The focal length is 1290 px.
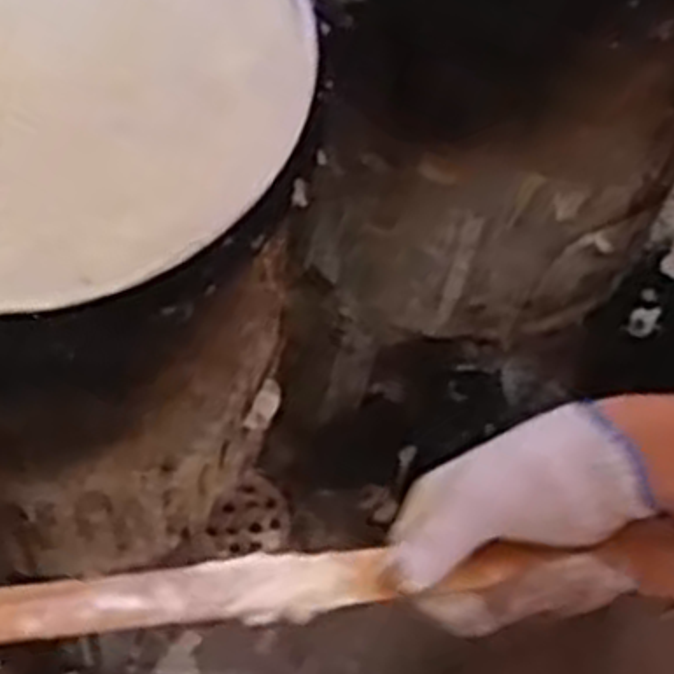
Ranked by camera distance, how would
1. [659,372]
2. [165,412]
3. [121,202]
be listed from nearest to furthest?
[121,202] < [165,412] < [659,372]

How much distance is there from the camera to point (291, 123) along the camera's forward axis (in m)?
0.796

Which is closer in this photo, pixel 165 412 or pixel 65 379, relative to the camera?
pixel 65 379

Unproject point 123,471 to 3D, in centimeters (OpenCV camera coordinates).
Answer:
(-16.2, 10.2, 96.2)

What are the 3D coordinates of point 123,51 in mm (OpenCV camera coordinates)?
(-132, -175, 791)

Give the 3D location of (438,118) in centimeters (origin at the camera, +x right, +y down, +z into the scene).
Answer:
(7.8, -17.3, 105.1)

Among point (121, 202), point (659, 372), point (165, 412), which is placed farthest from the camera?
point (659, 372)

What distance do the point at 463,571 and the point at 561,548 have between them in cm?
4.7

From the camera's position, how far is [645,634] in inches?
59.06

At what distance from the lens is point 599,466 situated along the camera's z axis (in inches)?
23.07

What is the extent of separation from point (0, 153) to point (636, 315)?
2.564ft

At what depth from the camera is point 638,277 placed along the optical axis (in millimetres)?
1369

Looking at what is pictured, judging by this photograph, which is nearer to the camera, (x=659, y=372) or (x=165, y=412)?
(x=165, y=412)

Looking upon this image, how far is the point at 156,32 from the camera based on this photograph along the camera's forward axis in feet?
2.615

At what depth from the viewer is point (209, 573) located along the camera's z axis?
1.911 feet

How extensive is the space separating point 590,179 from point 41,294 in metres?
0.550

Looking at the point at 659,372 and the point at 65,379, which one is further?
the point at 659,372

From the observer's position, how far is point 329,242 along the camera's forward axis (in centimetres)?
131.1

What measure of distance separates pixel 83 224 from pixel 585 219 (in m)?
0.540

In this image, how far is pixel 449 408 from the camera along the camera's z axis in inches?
51.13

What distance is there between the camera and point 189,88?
2.589 ft

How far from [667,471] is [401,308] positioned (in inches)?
28.37

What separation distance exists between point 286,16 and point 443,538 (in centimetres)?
39.4
